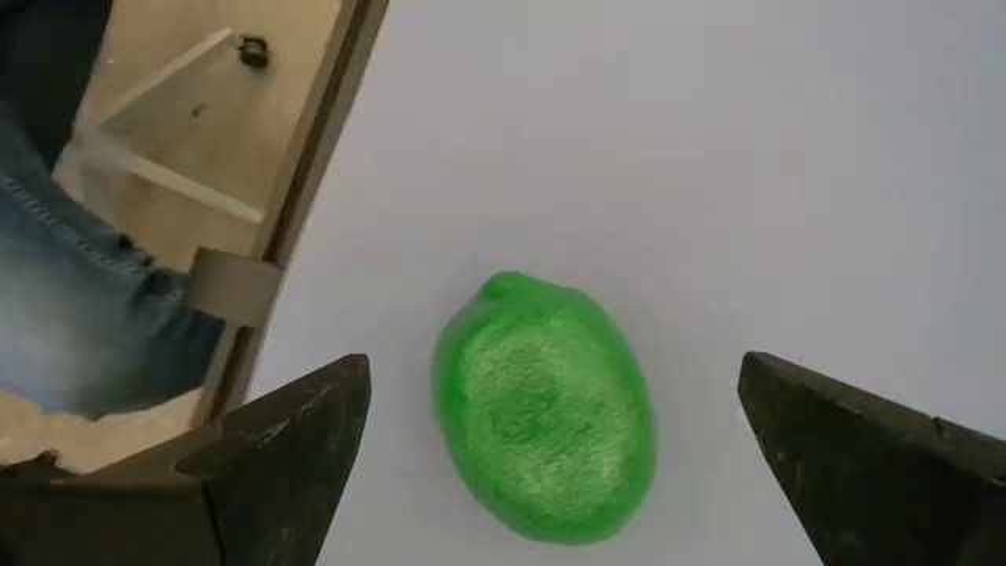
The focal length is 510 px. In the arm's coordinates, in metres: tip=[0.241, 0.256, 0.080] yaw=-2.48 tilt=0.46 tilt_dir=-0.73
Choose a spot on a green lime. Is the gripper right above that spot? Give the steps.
Green lime: at (541, 411)
Spot straight below the gripper: (553, 362)
Offset right in the picture ≈ -0.004 m
Offset up in the picture ≈ -0.013 m
Picture right, in the arm's axes = (cos(yaw), sin(yaw)) = (cos(-2.48), sin(-2.48)) = (-0.789, -0.614)
Picture up, in the arm's axes = (-sin(yaw), cos(yaw)) = (0.614, -0.789)
Move = offset right * picture right + offset up * picture up = -0.004 * (-0.789, -0.614) + (-0.013) * (0.614, -0.789) = (-0.005, 0.013) m
Goal = tip + move = (0.241, 0.256) + (-0.005, 0.013) = (0.236, 0.269) m
Length of the move = sqrt((-0.005)^2 + 0.013^2) = 0.014 m
Lined up (within 0.02 m)? 0.014 < 0.02, so yes
